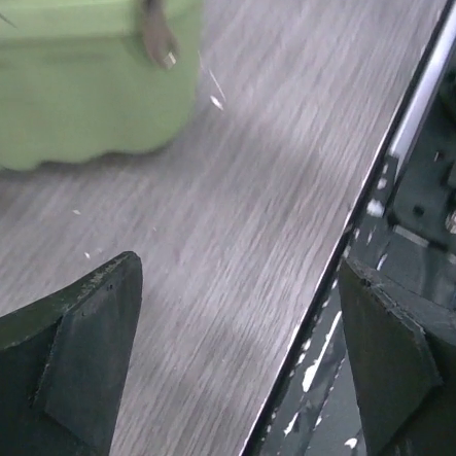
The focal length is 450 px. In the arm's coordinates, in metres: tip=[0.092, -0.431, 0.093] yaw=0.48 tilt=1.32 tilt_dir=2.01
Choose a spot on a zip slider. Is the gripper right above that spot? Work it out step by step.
Zip slider: at (161, 41)
Where the gripper would land: (220, 312)
Offset right in the image ≈ -0.029 m
Offset up in the image ≈ 0.063 m
Image right, in the arm's axes = (cos(yaw), sin(yaw)) = (cos(0.48), sin(0.48)) = (0.887, 0.462)
Image up, in the arm's axes = (-sin(yaw), cos(yaw)) = (-0.462, 0.887)
Move = offset right × image right + offset up × image up = -0.029 × (0.887, 0.462) + 0.063 × (-0.462, 0.887) = (-0.055, 0.042) m
New position = tip + move = (0.092, -0.431) + (-0.055, 0.042) = (0.037, -0.389) m
Distance to move = √((-0.055)² + 0.042²) = 0.069 m
Lined up (within 0.02 m)? 0.069 ≥ 0.02, so no
